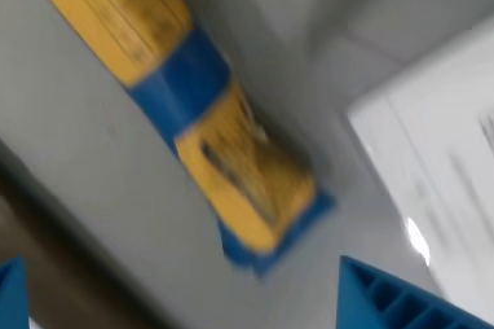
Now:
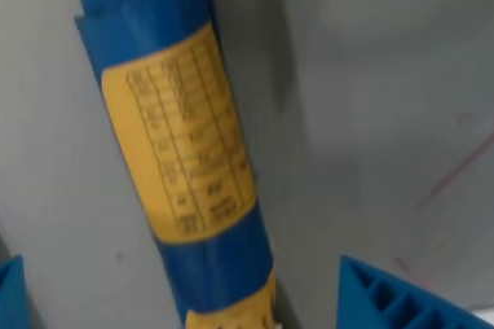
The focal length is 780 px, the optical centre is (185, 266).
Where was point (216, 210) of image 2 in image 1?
[160, 37]
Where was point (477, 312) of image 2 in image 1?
[440, 59]
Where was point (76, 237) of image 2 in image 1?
[69, 125]
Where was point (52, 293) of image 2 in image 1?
[69, 184]
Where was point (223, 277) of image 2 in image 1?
[187, 94]
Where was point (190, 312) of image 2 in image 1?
[176, 139]
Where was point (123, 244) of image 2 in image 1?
[110, 116]
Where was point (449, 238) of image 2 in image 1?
[386, 0]
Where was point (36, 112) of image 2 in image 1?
out of view
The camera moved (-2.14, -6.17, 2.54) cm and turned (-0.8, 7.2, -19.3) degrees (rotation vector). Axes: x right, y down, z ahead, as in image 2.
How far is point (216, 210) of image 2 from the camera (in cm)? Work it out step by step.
Match in image 1: (160, 37)
Lens distortion: small
Corrected for the turn = (160, 37) rotated by (0.8, -7.2, 19.3) degrees = (143, 12)
Shift in y = 12 − 210 = -198 px
Pixels from centre = 12 − 266 = -254 px
Depth = (focal length × move down − pixels from centre × move ahead) ÷ shift = (780 × (-6.17) − (-254) × 2.54) ÷ (-198) = (-4812.6 − (-645.16)) ÷ (-198) = -4167.44 ÷ (-198) = 21.0 cm
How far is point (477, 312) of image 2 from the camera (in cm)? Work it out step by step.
Match in image 1: (440, 59)
Lens distortion: small
Corrected for the turn = (440, 59) rotated by (0.8, -7.2, 19.3) degrees = (391, 132)
Shift in y = 132 − 312 = -180 px
Pixels from centre = 132 − 266 = -134 px
Depth = (focal length × move down − pixels from centre × move ahead) ÷ shift = (780 × (-6.17) − (-134) × 2.54) ÷ (-180) = (-4812.6 − (-340.36)) ÷ (-180) = -4472.24 ÷ (-180) = 24.8 cm
